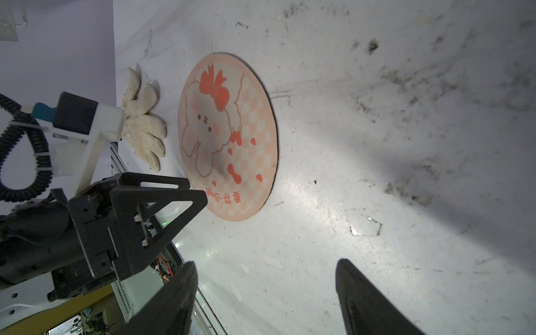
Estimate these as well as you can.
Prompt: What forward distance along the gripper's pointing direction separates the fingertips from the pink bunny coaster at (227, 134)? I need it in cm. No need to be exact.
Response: 14 cm or so.

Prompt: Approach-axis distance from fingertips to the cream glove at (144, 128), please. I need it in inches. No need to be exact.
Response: Something like 11 in.

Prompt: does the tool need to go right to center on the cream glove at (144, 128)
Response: no

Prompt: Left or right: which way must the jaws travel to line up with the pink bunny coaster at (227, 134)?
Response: Left, no doubt.

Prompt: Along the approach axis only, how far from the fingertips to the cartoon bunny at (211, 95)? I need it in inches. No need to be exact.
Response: Roughly 7 in ahead of the tips.

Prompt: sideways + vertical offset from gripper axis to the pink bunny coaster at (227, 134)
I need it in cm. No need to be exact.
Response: Shift 4 cm left and 2 cm up.

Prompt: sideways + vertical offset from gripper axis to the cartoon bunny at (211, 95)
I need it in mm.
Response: Shift 65 mm left and 57 mm up.

